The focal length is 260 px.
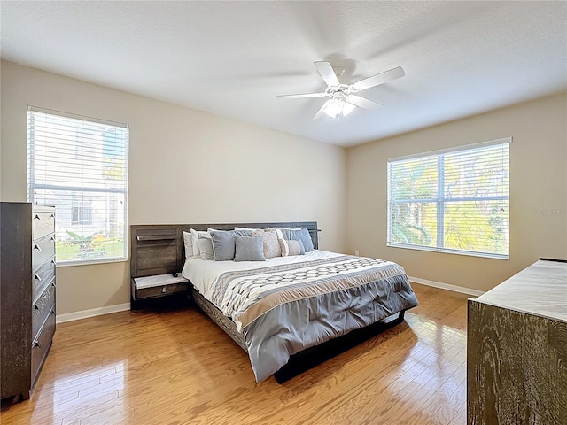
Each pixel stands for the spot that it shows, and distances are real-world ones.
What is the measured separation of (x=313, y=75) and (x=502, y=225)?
3.33 meters

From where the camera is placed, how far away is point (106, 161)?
125 inches

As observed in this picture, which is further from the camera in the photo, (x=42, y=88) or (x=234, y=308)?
(x=42, y=88)

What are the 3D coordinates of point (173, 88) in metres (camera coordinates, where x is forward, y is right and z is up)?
(3.15, -1.32, 1.48)

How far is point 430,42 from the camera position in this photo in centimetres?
224

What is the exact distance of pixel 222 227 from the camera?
400cm

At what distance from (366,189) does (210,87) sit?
3629 millimetres

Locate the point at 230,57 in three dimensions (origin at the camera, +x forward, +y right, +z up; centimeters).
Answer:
(248, -50, 146)

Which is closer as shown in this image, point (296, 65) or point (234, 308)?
point (234, 308)

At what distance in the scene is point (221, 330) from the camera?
2758mm

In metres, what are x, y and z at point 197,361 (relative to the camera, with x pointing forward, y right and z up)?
(2.17, -0.71, -1.23)

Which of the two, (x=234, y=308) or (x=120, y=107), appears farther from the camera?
(x=120, y=107)

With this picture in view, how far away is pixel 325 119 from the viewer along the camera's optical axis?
4.12 m

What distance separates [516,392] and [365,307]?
1566 mm

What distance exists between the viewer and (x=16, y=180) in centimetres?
263

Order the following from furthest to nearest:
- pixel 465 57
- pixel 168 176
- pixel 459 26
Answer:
pixel 168 176
pixel 465 57
pixel 459 26

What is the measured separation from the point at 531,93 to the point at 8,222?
516 centimetres

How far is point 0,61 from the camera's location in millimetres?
2555

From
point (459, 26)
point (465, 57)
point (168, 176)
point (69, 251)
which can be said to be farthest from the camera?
point (168, 176)

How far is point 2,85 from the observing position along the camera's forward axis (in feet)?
8.43

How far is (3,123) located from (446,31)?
13.5ft

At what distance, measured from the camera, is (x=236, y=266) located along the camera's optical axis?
2904mm

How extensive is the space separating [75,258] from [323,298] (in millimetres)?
2802
